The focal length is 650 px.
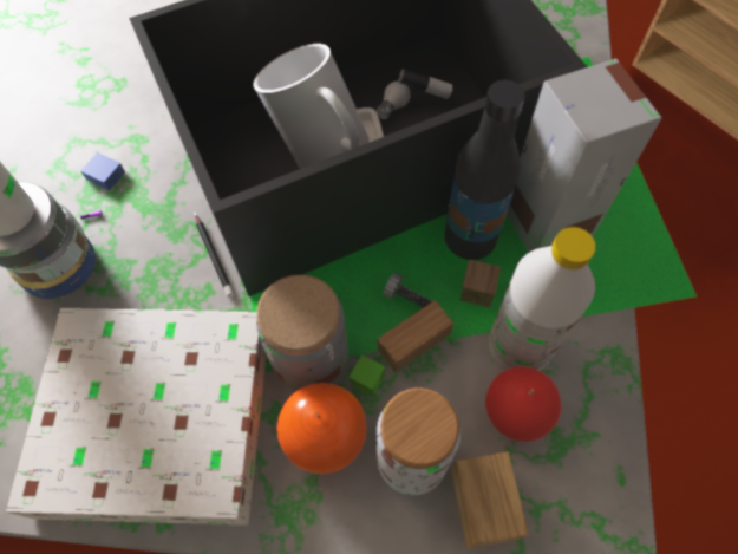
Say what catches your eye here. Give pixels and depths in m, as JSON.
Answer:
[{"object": "pen", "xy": [214, 258], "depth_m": 0.718}, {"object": "box", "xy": [144, 418], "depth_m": 0.594}, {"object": "block", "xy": [479, 284], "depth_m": 0.671}, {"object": "battery", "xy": [425, 83], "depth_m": 0.788}]

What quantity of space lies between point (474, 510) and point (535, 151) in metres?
0.337

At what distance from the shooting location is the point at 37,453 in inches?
22.90

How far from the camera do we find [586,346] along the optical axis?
2.214ft

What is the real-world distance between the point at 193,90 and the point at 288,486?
1.513ft

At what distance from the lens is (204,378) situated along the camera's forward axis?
2.004 feet

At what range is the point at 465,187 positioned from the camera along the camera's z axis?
2.009 feet

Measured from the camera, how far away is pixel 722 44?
1925 mm

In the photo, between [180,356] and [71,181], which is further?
[71,181]

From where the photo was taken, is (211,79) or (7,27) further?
(7,27)

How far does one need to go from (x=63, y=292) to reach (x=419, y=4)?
0.541 metres

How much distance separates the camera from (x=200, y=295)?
70.7 cm

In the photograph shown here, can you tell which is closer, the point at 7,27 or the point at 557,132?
the point at 557,132

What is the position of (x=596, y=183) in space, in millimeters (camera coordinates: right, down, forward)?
(214, -88, 608)

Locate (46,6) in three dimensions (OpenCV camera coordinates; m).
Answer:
(-0.453, -0.380, 0.914)

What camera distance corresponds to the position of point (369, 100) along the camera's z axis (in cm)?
82.3

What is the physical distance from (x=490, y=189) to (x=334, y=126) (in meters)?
0.184

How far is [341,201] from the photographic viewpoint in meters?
0.628
